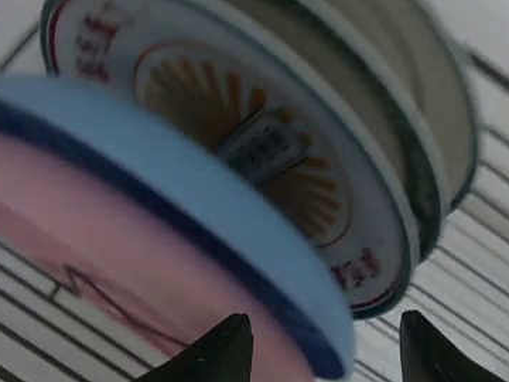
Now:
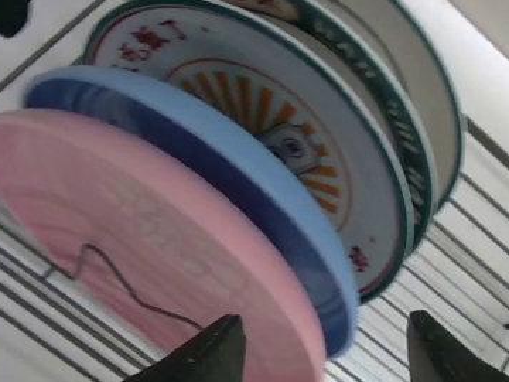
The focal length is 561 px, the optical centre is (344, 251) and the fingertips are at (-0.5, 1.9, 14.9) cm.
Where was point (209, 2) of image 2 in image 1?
out of view
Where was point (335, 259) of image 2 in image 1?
[313, 287]
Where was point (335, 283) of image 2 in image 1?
[307, 318]
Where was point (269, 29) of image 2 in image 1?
[196, 2]
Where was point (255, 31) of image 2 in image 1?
[185, 7]
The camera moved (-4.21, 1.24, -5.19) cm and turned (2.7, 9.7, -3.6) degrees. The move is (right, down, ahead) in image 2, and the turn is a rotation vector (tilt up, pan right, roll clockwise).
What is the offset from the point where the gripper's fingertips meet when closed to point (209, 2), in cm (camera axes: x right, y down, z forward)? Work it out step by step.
Same point in image 1: out of view, so can't triangulate
Estimated depth ≈ 22.1 cm
Right of the camera = (x - centre x) × depth / focal length = (209 - 344) × 22.1 / 561 = -5.3 cm
Down from the camera = (y - centre y) × depth / focal length = (2 - 251) × 22.1 / 561 = -9.8 cm
From the fingertips = (right, down, depth) - fingertips = (-5.3, -9.8, 22.1) - (-0.5, 1.9, 14.9) = (-4.8, -11.7, 7.2) cm
Is that point where the fingertips would close? no
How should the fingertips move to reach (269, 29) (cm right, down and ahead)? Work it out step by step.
Same point in image 1: (196, 2)
Lens distortion: small
Without the rotation = (196, 2) rotated by (-2.7, -9.7, 3.6) degrees = (109, 7)
Parallax in x = 109 - 269 = -160 px
Pixels from centre = 109 - 344 = -235 px
Depth = (focal length × move right - pixels from centre × move ahead) / parallax = (561 × (-4.21) - (-235) × (-5.19)) / (-160) = (-2361.81 - 1219.65) / (-160) = -3581.46 / (-160) = 22.4 cm
Right of the camera = (x - centre x) × depth / focal length = (269 - 344) × 22.4 / 561 = -3.0 cm
Down from the camera = (y - centre y) × depth / focal length = (29 - 251) × 22.4 / 561 = -8.9 cm
From the fingertips = (right, down, depth) - fingertips = (-3.0, -8.9, 22.4) - (-0.5, 1.9, 14.9) = (-2.5, -10.8, 7.5) cm
Is that point where the fingertips would close? no
